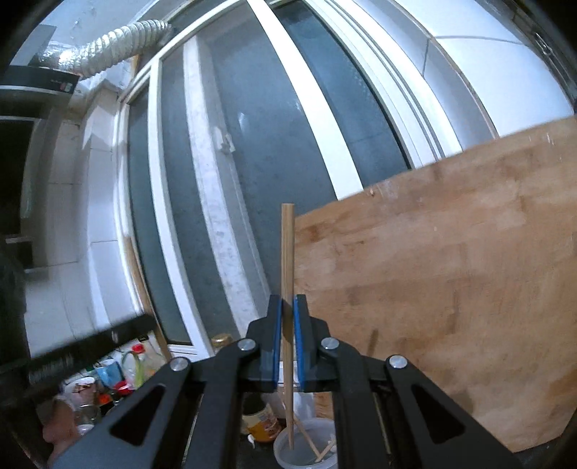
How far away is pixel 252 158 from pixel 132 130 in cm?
55.1

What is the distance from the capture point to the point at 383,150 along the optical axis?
13.19 inches

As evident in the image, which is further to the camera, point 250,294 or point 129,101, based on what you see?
point 129,101

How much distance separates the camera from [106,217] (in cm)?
50.8

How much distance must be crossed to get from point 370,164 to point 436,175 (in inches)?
7.39

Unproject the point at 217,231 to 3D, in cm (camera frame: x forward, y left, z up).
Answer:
(39.0, 12.5, 1.9)

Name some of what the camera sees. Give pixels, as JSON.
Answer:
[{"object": "plastic cup", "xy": [307, 447]}]

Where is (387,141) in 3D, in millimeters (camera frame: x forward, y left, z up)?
(331, -177, 178)

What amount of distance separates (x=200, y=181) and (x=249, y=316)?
0.896 ft

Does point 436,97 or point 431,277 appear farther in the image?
point 436,97

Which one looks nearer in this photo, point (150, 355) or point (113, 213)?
point (150, 355)

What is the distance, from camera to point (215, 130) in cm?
39.3

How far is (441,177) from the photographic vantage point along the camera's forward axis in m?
0.17

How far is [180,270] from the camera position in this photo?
420mm

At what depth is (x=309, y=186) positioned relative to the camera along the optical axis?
32.1 cm

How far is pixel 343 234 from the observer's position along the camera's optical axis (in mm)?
255

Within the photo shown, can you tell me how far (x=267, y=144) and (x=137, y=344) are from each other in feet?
1.64

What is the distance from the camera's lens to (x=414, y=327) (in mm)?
190
